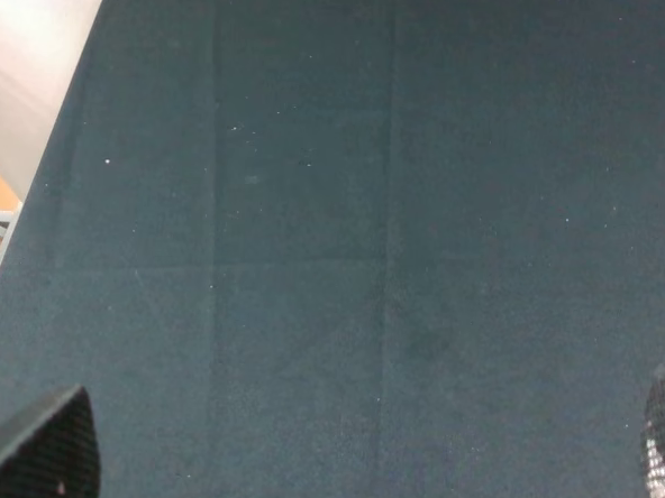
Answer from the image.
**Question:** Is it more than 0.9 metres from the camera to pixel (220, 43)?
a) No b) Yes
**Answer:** a

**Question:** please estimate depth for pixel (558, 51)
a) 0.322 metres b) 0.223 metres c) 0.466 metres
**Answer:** c

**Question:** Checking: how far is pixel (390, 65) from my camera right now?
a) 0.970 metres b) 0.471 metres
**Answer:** b

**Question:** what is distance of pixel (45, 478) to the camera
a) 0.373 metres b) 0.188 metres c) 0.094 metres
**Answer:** c

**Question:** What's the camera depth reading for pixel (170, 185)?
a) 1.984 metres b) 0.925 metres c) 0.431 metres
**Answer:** c

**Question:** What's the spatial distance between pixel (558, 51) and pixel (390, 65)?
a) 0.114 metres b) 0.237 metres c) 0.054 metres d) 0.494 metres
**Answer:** a

